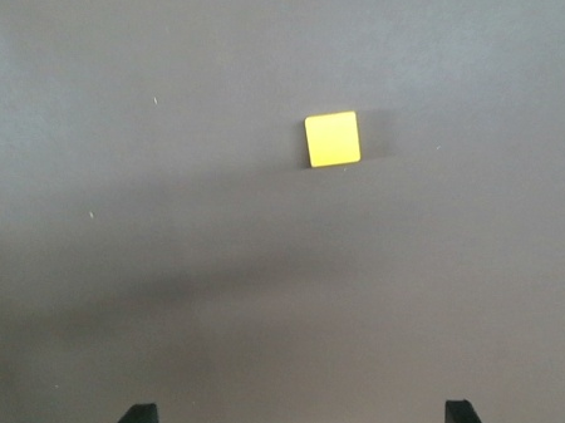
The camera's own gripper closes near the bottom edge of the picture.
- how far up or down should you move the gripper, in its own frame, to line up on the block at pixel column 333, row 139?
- 11.4 centimetres up.
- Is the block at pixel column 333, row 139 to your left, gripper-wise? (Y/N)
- N.
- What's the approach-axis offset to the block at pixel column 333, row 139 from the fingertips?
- 33.7 centimetres.
